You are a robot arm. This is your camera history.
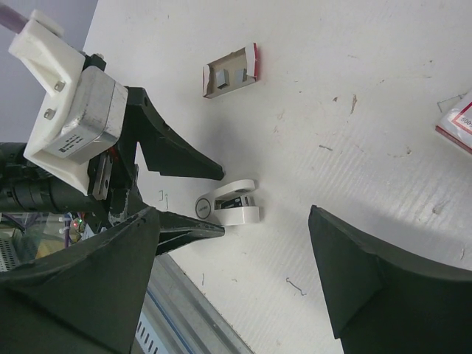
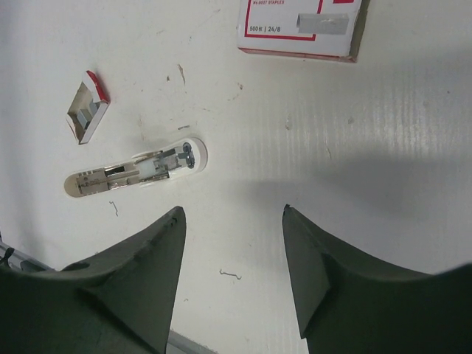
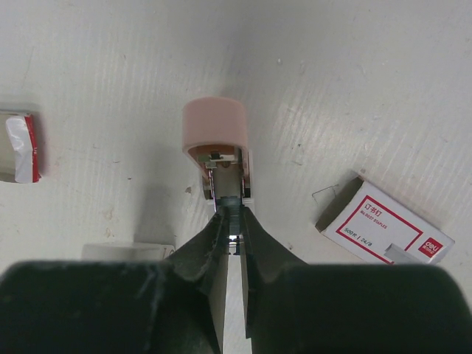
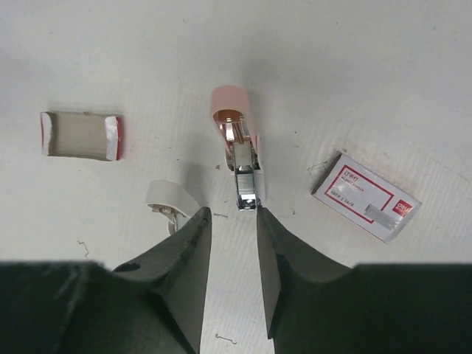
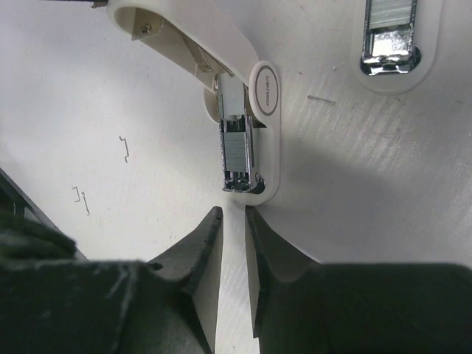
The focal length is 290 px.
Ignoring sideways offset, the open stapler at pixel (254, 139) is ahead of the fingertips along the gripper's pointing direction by 0.015 m.
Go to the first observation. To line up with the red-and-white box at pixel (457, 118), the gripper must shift right.
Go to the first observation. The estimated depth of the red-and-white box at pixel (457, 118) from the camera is 0.173 m.
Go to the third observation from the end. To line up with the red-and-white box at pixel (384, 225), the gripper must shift right.
